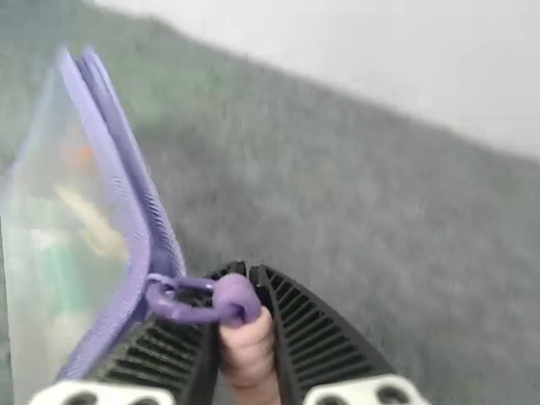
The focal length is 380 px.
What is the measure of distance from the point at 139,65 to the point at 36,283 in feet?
0.755

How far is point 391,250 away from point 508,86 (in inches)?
7.21

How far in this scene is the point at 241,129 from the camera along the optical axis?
346 millimetres

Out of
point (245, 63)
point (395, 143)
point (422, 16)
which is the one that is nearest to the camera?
point (422, 16)

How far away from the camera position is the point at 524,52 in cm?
30.9

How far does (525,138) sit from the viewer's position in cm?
36.1

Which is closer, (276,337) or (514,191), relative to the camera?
(276,337)

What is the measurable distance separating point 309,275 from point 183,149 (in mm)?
151

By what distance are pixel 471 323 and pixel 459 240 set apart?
2.68 inches

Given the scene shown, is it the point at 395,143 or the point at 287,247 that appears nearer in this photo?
the point at 287,247

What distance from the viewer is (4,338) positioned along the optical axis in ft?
0.729

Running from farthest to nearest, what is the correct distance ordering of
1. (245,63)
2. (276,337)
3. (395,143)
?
(245,63) > (395,143) > (276,337)

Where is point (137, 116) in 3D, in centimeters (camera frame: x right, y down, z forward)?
(-12.5, -7.6, 33.8)

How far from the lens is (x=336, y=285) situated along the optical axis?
0.887ft

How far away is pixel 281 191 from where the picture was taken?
0.312 m

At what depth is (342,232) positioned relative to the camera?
0.974 feet

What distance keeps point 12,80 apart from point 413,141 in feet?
1.226

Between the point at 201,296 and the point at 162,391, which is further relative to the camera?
the point at 201,296

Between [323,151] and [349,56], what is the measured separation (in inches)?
3.94

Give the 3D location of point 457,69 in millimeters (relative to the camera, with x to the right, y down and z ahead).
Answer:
(159, -118, 338)

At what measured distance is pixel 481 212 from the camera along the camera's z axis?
0.325 meters

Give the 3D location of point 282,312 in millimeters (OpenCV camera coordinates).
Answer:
(1, 29, 99)

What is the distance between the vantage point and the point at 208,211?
29.2cm
